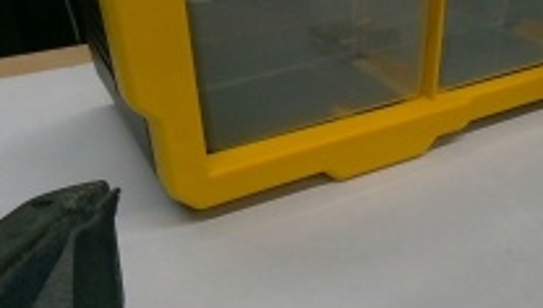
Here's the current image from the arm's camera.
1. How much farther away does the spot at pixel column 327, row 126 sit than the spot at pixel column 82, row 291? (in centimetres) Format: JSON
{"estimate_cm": 17.3}
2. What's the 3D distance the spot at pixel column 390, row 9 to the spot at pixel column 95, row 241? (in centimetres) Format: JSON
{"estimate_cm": 19.2}
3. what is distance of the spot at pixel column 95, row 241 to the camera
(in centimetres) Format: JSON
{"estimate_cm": 8.9}
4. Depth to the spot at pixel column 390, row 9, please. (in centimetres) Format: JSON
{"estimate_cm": 24.7}
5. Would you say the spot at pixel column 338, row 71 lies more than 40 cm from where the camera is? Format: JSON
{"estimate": false}
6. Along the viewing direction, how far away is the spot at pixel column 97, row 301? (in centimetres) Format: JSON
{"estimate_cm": 9.0}
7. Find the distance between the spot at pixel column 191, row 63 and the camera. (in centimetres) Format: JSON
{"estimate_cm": 21.0}
